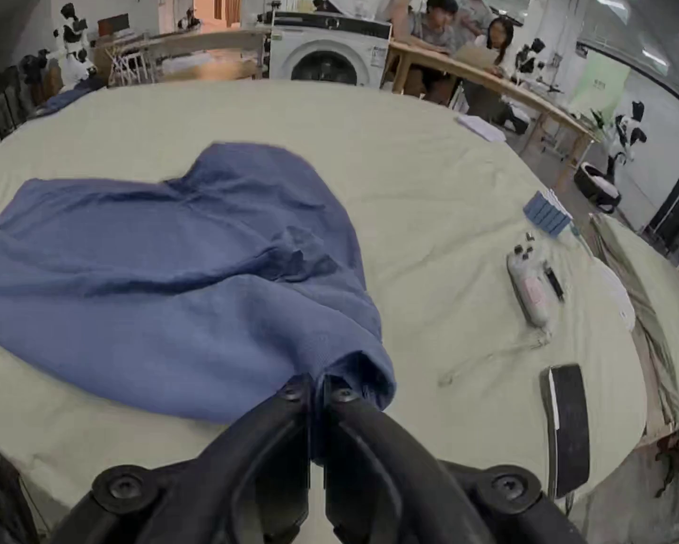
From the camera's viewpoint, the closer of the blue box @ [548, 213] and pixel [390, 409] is pixel [390, 409].
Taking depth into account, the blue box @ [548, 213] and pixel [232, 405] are sixty-three centimetres apart.
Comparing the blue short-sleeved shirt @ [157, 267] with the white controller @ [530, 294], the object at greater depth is the white controller.
